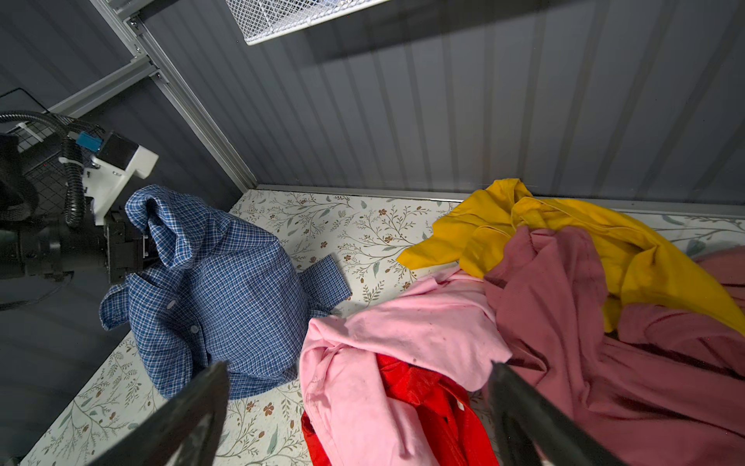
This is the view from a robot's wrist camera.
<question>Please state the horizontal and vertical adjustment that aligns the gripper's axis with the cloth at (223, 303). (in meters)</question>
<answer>left 0.180, down 0.157</answer>
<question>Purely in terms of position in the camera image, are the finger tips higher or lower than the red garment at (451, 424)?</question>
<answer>higher</answer>
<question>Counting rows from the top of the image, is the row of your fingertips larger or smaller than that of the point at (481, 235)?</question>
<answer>larger</answer>
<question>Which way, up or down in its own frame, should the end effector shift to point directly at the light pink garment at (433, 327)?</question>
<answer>down</answer>
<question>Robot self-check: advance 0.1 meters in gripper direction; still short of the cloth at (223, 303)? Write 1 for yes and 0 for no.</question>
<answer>1</answer>
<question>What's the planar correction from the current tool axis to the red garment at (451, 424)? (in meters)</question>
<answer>right 0.100, down 0.215</answer>
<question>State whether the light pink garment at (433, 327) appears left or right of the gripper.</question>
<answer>right</answer>
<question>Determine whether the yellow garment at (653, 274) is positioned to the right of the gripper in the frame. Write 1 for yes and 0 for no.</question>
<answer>1</answer>
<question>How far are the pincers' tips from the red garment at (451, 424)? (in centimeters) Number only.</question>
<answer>25.6</answer>
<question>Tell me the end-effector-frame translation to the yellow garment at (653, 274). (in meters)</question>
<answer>right 0.320, down 0.082, forward 0.165</answer>
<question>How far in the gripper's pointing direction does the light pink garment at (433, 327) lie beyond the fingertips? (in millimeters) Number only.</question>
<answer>159</answer>
